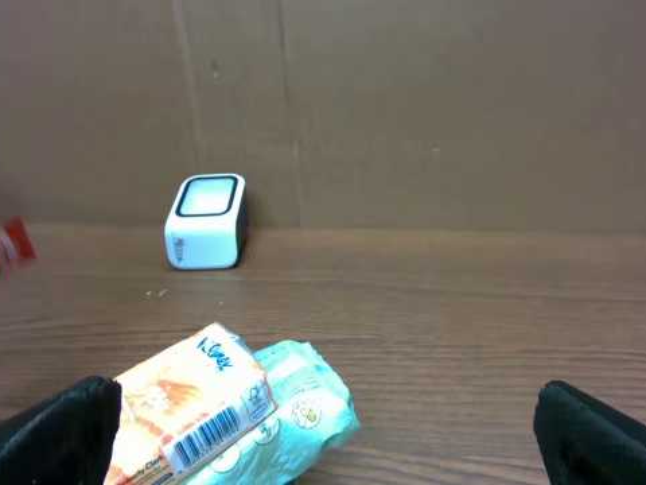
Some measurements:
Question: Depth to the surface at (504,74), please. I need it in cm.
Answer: 52.1 centimetres

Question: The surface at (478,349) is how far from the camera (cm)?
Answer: 38.6 centimetres

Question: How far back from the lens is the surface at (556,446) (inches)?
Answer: 3.4 inches

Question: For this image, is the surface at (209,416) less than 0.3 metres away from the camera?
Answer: Yes

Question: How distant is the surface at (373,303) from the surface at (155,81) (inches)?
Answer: 17.2 inches

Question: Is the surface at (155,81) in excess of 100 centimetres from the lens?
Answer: No

